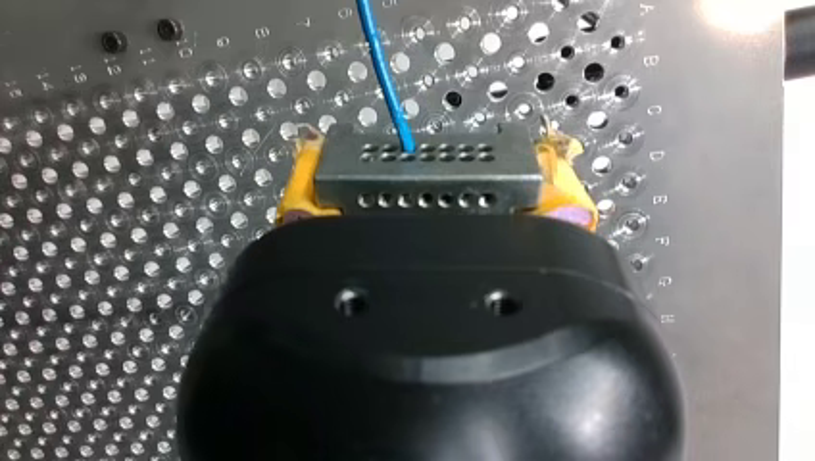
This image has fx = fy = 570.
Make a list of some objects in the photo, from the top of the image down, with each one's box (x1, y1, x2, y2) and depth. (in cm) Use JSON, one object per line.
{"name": "black cylindrical object", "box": [784, 6, 815, 79], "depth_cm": 25.0}
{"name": "black cylindrical object", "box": [156, 19, 183, 42], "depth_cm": 27.1}
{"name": "black cylindrical object", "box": [100, 31, 129, 54], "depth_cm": 27.7}
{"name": "black cylindrical object", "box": [179, 217, 682, 461], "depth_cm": 7.3}

